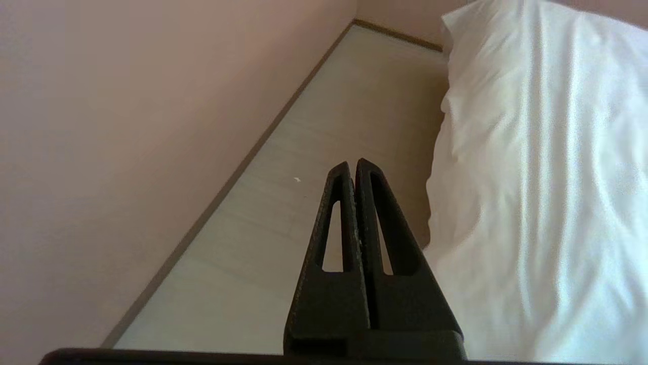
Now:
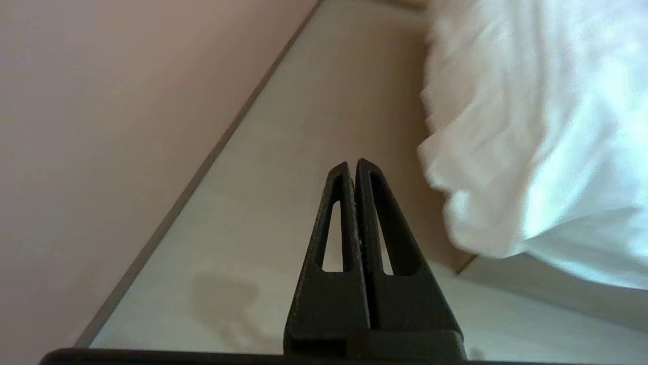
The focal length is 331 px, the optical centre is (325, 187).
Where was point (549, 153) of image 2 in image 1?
[560, 326]
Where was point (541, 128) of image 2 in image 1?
[553, 282]
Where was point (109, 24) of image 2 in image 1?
[58, 136]
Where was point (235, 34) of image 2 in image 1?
[230, 99]
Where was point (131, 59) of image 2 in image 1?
[91, 161]
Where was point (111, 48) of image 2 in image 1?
[62, 159]
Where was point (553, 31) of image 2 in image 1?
[573, 150]
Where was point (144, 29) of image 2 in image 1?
[108, 127]
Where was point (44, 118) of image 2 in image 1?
out of view
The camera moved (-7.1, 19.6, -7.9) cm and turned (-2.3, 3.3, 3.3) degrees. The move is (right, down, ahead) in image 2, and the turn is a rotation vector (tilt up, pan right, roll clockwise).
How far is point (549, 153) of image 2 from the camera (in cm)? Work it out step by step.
Match in image 1: (560, 326)
Lens distortion: small
Corrected for the turn = (560, 326) rotated by (2.3, -3.3, -3.3) degrees = (536, 293)
Parallax in y = 293 - 153 = 140 px
Pixels from centre = 293 - 187 = 106 px
Depth = (focal length × move down - pixels from centre × move ahead) / parallax = (331 × 19.6 - 106 × (-7.9)) / 140 = (6487.6 - (-837.4)) / 140 = 7325 / 140 = 52.3 cm
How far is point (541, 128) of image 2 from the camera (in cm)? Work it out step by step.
Match in image 1: (553, 282)
Lens distortion: small
Corrected for the turn = (553, 282) rotated by (2.3, -3.3, -3.3) degrees = (528, 253)
Parallax in y = 253 - 128 = 125 px
Pixels from centre = 253 - 187 = 66 px
Depth = (focal length × move down - pixels from centre × move ahead) / parallax = (331 × 19.6 - 66 × (-7.9)) / 125 = (6487.6 - (-521.4)) / 125 = 7009 / 125 = 56.1 cm
